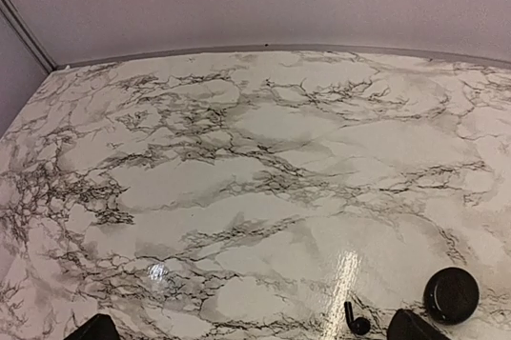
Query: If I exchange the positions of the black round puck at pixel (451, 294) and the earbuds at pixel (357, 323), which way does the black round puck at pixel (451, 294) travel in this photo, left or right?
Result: Left.
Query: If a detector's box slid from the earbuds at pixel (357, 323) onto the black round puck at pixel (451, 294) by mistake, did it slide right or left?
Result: Right.
